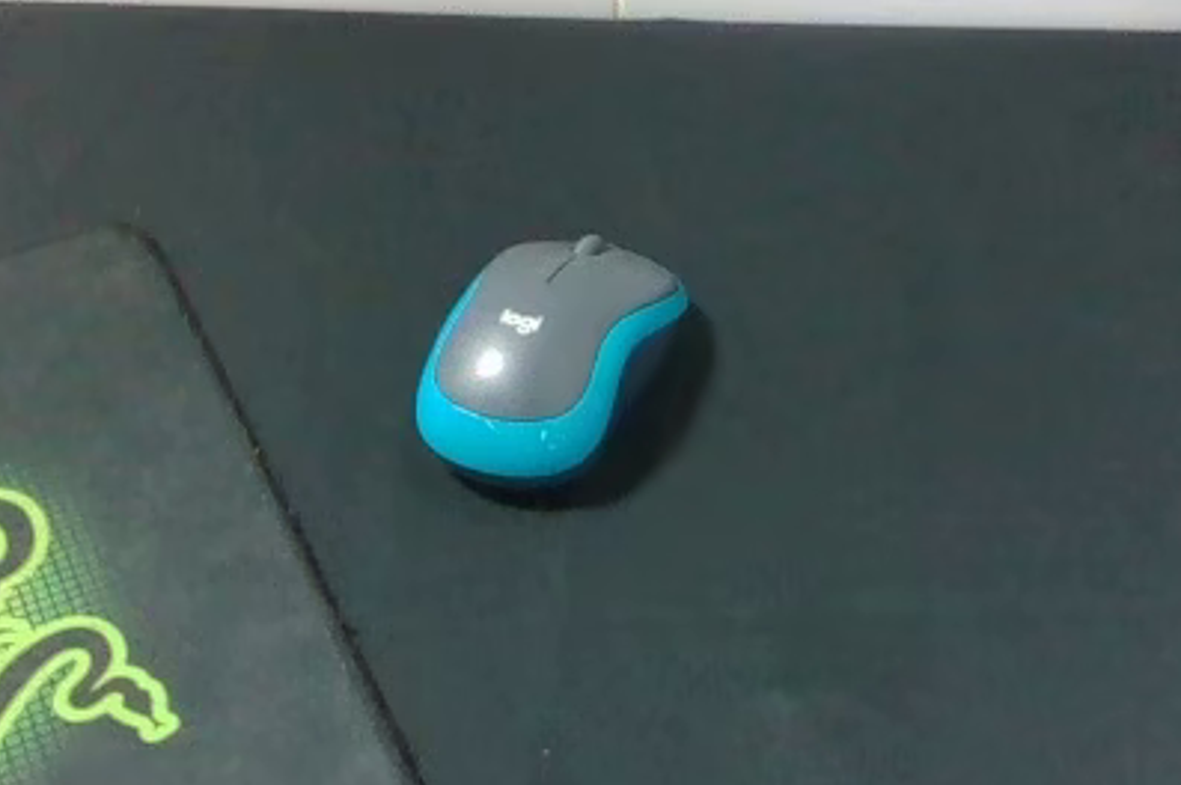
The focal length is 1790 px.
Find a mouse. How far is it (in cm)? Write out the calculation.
Pixel: (557, 331)
Endpoints: (460, 302), (619, 407)
Size in pixels = √((619 − 460)² + (407 − 302)²) = 191 px
Real size ≈ 5.5 cm
Distance from the camera = focal length × real size ÷ size in pixels = 1790 × 5.5 ÷ 191 = 51.5 cm
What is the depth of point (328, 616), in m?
0.478
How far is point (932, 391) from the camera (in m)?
0.530
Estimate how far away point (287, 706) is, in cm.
45.8
